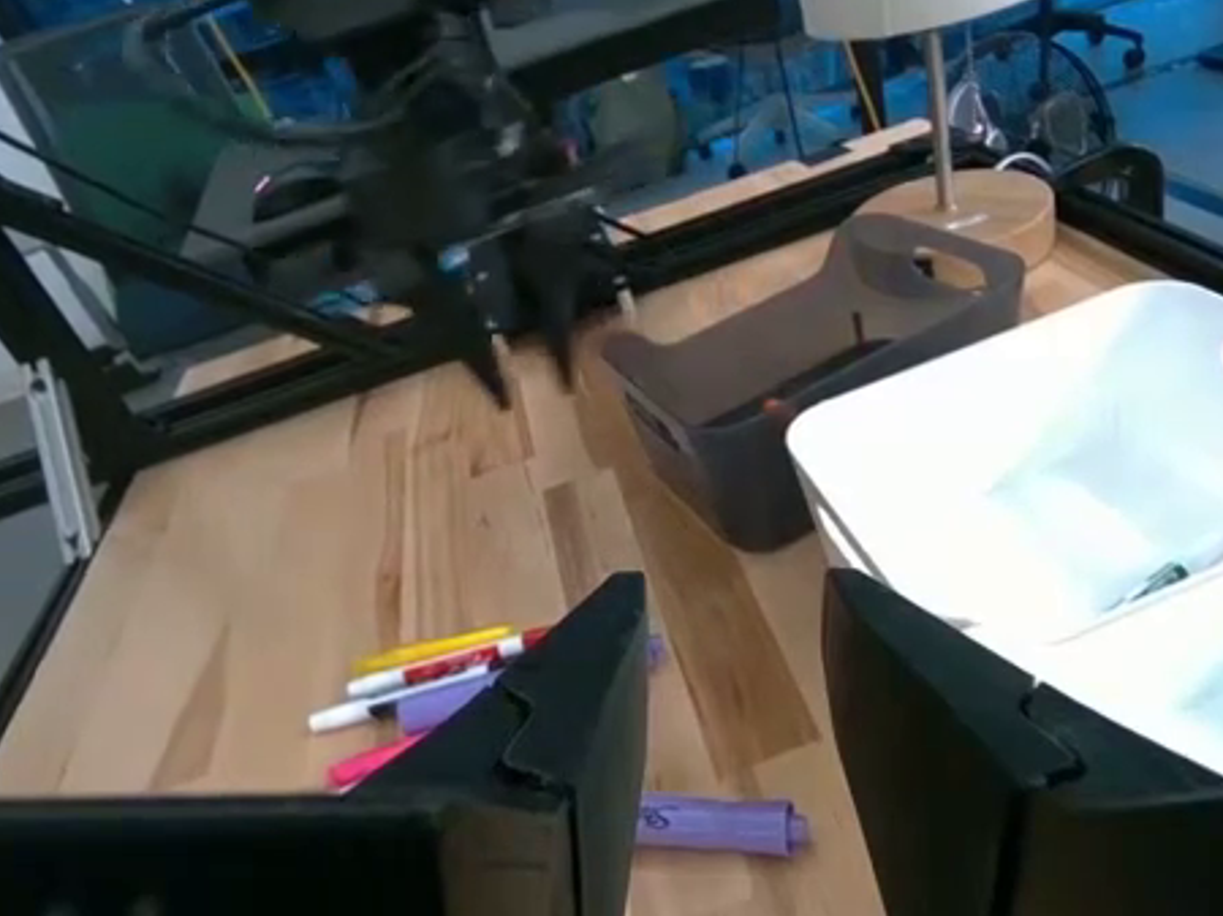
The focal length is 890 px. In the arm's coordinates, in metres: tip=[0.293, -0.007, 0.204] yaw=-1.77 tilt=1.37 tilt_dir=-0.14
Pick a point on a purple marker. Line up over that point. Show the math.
Purple marker: pixel (683, 822)
Going straight down, the gripper lands: below the picture
Gap right in the picture ≈ -0.062 m
Gap up in the picture ≈ 0.114 m
Picture right, in the arm's axes = (cos(yaw), sin(yaw)) = (cos(-1.77), sin(-1.77)) = (-0.198, -0.980)
Picture up, in the arm's axes = (-sin(yaw), cos(yaw)) = (0.980, -0.198)
Move = gap right × picture right + gap up × picture up = -0.062 × (-0.198, -0.980) + 0.114 × (0.980, -0.198) = (0.124, 0.038) m
Goal = tip + move = (0.293, -0.007) + (0.124, 0.038) = (0.417, 0.031) m
Length of the move = √(0.124² + 0.038²) = 0.130 m
Lined up before moving (within 0.02 m)? 0.130 ≥ 0.02, so no
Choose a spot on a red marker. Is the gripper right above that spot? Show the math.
Red marker: pixel (381, 683)
Going straight down, the gripper lands: below the picture
Gap right in the picture ≈ -0.206 m
Gap up in the picture ≈ 0.211 m
Picture right, in the arm's axes = (cos(yaw), sin(yaw)) = (cos(-1.77), sin(-1.77)) = (-0.198, -0.980)
Picture up, in the arm's axes = (-sin(yaw), cos(yaw)) = (0.980, -0.198)
Move = gap right × picture right + gap up × picture up = -0.206 × (-0.198, -0.980) + 0.211 × (0.980, -0.198) = (0.248, 0.160) m
Goal = tip + move = (0.293, -0.007) + (0.248, 0.160) = (0.541, 0.153) m
Length of the move = √(0.248² + 0.160²) = 0.295 m
Lined up (within 0.02 m)? 0.295 ≥ 0.02, so no
